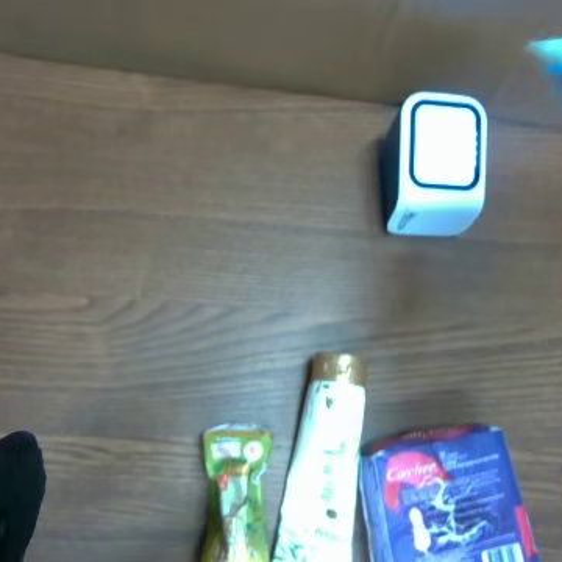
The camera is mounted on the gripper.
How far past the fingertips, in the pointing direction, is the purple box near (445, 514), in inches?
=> 8.1
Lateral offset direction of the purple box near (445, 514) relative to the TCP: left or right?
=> right
